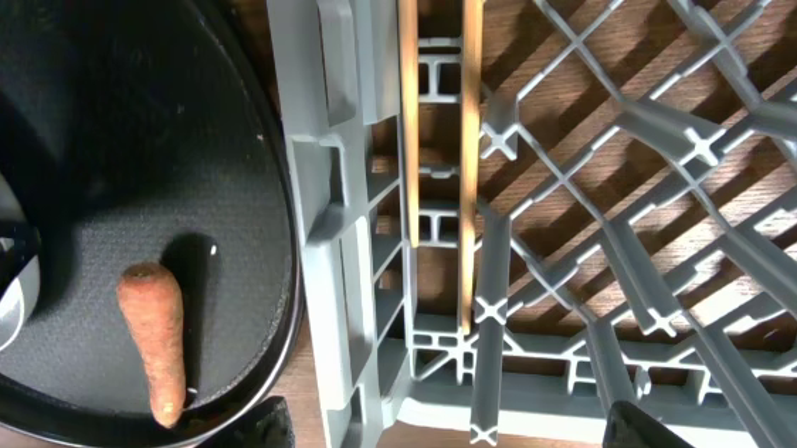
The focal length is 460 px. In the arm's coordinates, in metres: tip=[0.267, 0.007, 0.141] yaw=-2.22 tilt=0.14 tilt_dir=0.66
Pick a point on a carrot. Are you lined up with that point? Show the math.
Carrot: pixel (151, 302)
Where the gripper would land: (472, 259)
Error right in the image ≈ -0.179 m
Error up in the image ≈ -0.053 m
Image right, in the arm's axes = (cos(yaw), sin(yaw)) = (cos(-2.22), sin(-2.22)) = (-0.605, -0.797)
Image up, in the arm's axes = (-sin(yaw), cos(yaw)) = (0.797, -0.605)
Move = error right × image right + error up × image up = -0.179 × (-0.605, -0.797) + (-0.053) × (0.797, -0.605) = (0.066, 0.175) m
Goal = tip + move = (0.267, 0.007) + (0.066, 0.175) = (0.333, 0.182) m
Length of the move = √(0.066² + 0.175²) = 0.187 m
Lined up (within 0.02 m)? 0.187 ≥ 0.02, so no
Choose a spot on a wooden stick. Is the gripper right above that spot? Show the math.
Wooden stick: pixel (471, 27)
Where the gripper would land: (472, 259)
Error right in the image ≈ -0.007 m
Error up in the image ≈ 0.082 m
Image right, in the arm's axes = (cos(yaw), sin(yaw)) = (cos(-2.22), sin(-2.22)) = (-0.605, -0.797)
Image up, in the arm's axes = (-sin(yaw), cos(yaw)) = (0.797, -0.605)
Move = error right × image right + error up × image up = -0.007 × (-0.605, -0.797) + 0.082 × (0.797, -0.605) = (0.070, -0.044) m
Goal = tip + move = (0.267, 0.007) + (0.070, -0.044) = (0.337, -0.037) m
Length of the move = √(0.070² + (-0.044)²) = 0.083 m
Lined up (within 0.02 m)? 0.083 ≥ 0.02, so no
